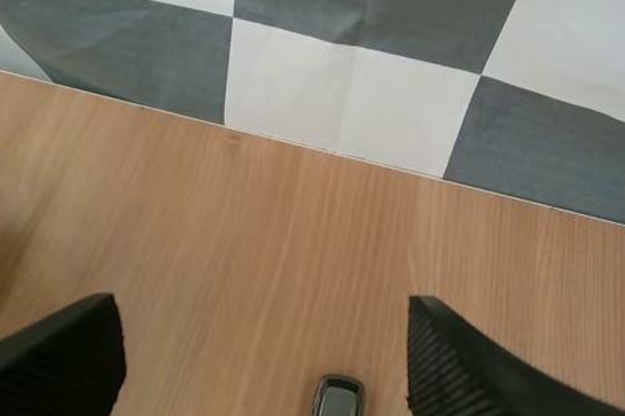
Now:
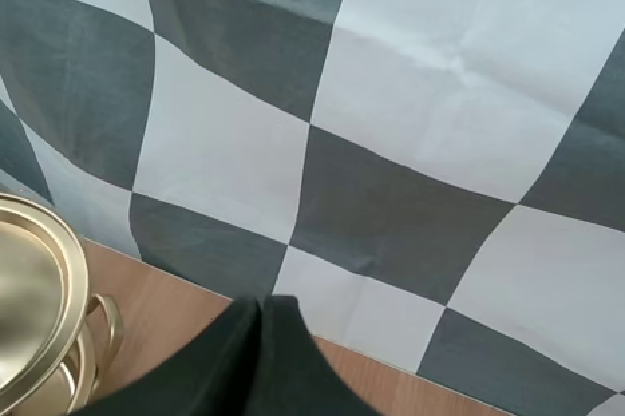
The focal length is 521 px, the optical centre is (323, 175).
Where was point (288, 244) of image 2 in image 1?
[232, 15]
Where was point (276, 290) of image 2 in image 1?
[229, 90]
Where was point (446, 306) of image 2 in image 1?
[481, 75]
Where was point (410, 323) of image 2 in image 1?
[429, 106]
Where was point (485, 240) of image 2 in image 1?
out of view
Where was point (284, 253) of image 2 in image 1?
[230, 31]
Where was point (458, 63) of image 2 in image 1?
out of view
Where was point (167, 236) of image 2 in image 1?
[60, 34]
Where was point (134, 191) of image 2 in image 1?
out of view
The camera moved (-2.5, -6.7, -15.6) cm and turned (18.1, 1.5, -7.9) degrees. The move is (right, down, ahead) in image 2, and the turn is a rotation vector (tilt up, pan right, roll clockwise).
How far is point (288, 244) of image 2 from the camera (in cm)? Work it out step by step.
Match in image 1: (232, 15)
Lens distortion: small
Corrected for the turn = (232, 15) rotated by (-18.1, -1.5, 7.9) degrees = (233, 172)
Shift in y = 172 - 244 = -72 px
Pixels from centre = 172 - 175 = -3 px
Depth = (focal length * move down - pixels from centre * move ahead) / shift = (521 * (-6.7) - (-3) * (-15.6)) / (-72) = (-3490.7 - 46.8) / (-72) = -3537.5 / (-72) = 49.1 cm
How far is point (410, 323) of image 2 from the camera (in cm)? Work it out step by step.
Match in image 1: (429, 106)
Lens distortion: small
Corrected for the turn = (429, 106) rotated by (-18.1, -1.5, 7.9) degrees = (413, 286)
Shift in y = 286 - 323 = -37 px
Pixels from centre = 286 - 175 = 111 px
Depth = (focal length * move down - pixels from centre * move ahead) / shift = (521 * (-6.7) - 111 * (-15.6)) / (-37) = (-3490.7 - (-1731.6)) / (-37) = -1759.1 / (-37) = 47.5 cm
